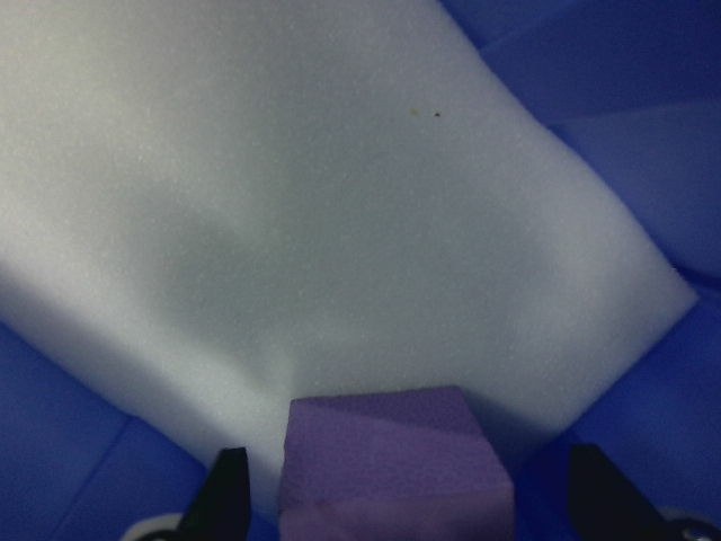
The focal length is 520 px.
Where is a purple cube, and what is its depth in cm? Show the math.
Pixel: (389, 462)
Edges: (284, 463), (501, 463)
Span in pixels = 501 − 284 = 217 px
Actual span ≈ 5.9 cm
Depth = focal length × actual span ÷ span in pixels = 520 × 5.9 ÷ 217 = 14.1 cm
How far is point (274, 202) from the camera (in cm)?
17.1
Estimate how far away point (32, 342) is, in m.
0.175
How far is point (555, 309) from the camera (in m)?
0.185
